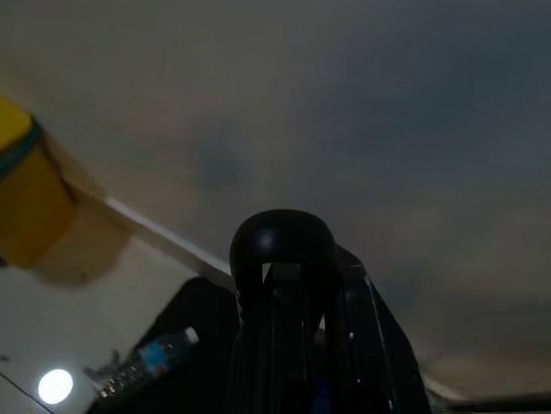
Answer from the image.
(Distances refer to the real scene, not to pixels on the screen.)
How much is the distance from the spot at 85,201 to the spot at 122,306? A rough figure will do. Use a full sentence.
A string stretched from the spot at 85,201 to the spot at 122,306 would measure 24 centimeters.
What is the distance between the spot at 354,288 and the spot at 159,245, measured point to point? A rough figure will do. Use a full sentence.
Measured in 3D, the distance from the spot at 354,288 to the spot at 159,245 is 78 centimeters.
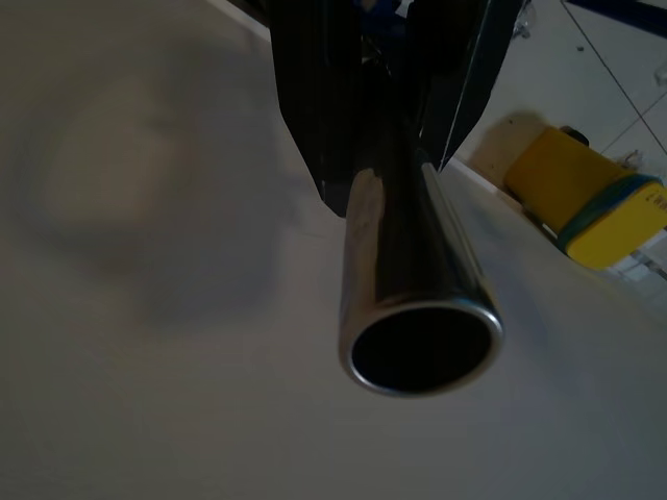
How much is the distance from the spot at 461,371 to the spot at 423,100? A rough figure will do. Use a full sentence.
A string stretched from the spot at 461,371 to the spot at 423,100 would measure 5 centimeters.
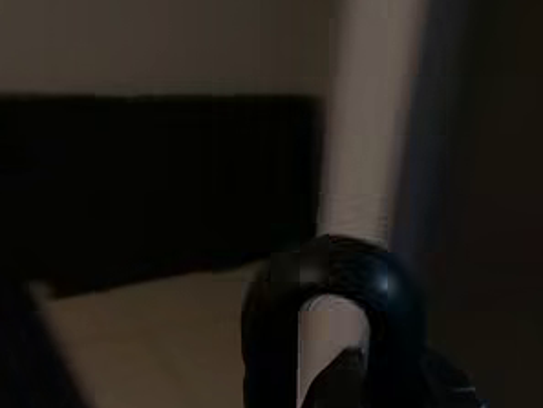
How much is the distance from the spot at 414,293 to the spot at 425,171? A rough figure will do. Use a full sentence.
A string stretched from the spot at 414,293 to the spot at 425,171 would measure 80 centimeters.
